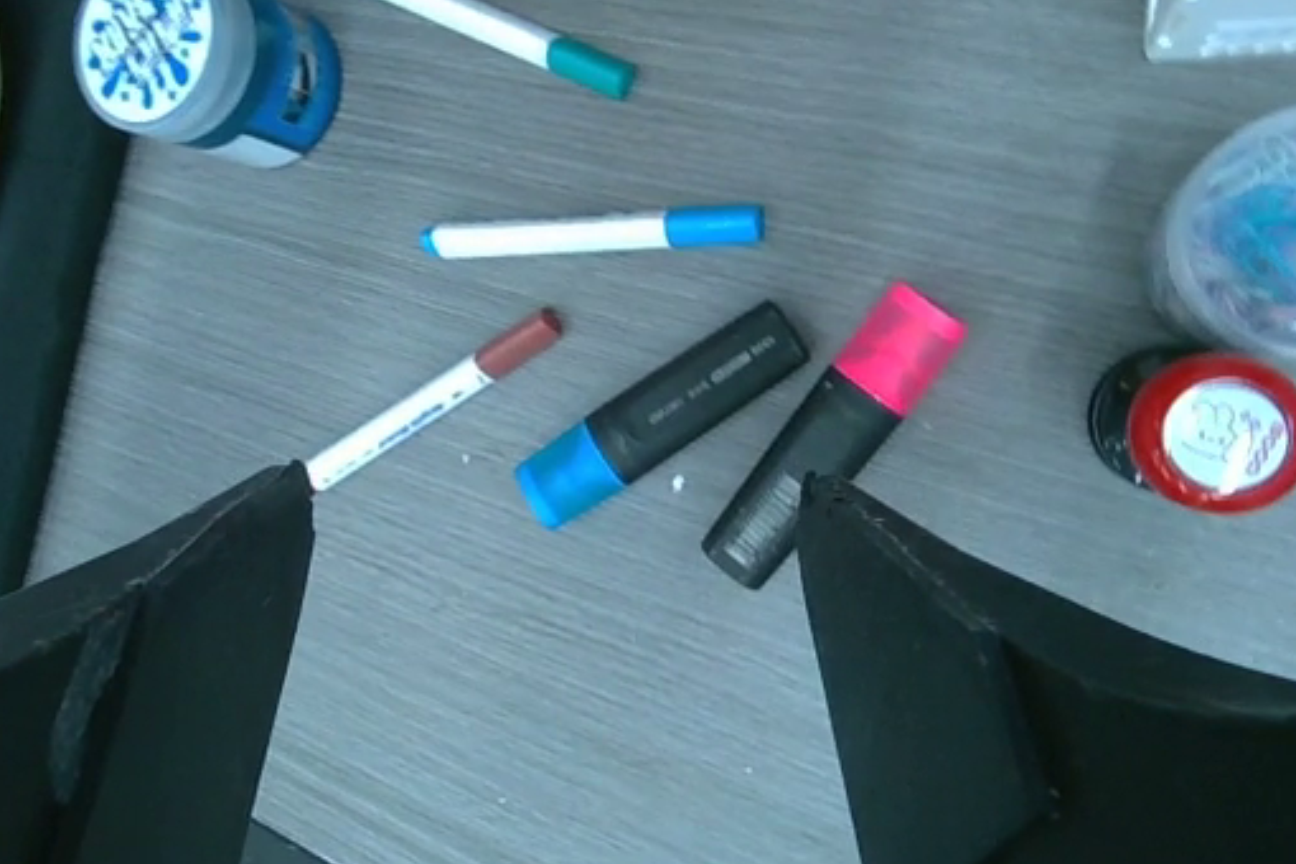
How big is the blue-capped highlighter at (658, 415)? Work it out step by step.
Actual span ≈ 10.5 cm
Opposite edges: (529, 504), (791, 325)
Span in the image = √((791 − 529)² + (504 − 325)²) = 317 px
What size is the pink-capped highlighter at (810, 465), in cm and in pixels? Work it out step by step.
Actual span ≈ 10.4 cm
Opposite edges: (727, 573), (934, 306)
Span in the image = √((934 − 727)² + (573 − 306)²) = 338 px
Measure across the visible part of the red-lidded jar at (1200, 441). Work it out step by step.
Actual span ≈ 3.4 cm
Opposite edges: (1190, 506), (1215, 353)
Span in the image = √((1215 − 1190)² + (506 − 353)²) = 155 px
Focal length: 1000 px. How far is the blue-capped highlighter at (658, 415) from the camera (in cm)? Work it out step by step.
Distance from the camera = focal length × actual span ÷ span in the image = 1000 × 10.5 ÷ 317 = 33.1 cm
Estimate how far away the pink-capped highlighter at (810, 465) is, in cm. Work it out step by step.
Distance from the camera = focal length × actual span ÷ span in the image = 1000 × 10.4 ÷ 338 = 30.8 cm
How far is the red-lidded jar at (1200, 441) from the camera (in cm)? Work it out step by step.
Distance from the camera = focal length × actual span ÷ span in the image = 1000 × 3.4 ÷ 155 = 21.9 cm
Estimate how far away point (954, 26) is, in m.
0.303
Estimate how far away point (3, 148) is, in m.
0.436
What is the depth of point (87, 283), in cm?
43.1
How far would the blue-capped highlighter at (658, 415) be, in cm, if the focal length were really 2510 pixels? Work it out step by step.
Distance from the camera = focal length × actual span ÷ span in the image = 2510 × 10.5 ÷ 317 = 83.1 cm
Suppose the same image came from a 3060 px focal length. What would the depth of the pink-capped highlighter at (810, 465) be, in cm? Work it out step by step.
Distance from the camera = focal length × actual span ÷ span in the image = 3060 × 10.4 ÷ 338 = 94.2 cm
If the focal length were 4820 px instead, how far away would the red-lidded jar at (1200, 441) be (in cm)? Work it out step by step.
Distance from the camera = focal length × actual span ÷ span in the image = 4820 × 3.4 ÷ 155 = 105.7 cm
